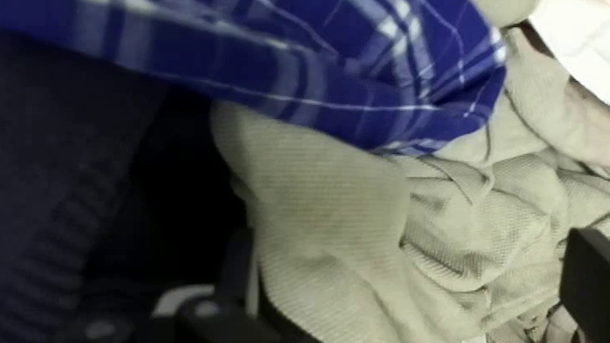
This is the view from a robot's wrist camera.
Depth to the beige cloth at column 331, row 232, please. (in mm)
roughly 257 mm

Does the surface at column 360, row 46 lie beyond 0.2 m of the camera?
yes

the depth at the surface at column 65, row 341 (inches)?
roughly 4.1 in

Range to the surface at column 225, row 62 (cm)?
roughly 22.4 cm

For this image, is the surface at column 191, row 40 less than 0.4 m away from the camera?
yes

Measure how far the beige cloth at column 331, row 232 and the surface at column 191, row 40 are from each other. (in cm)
roughly 9.7 cm

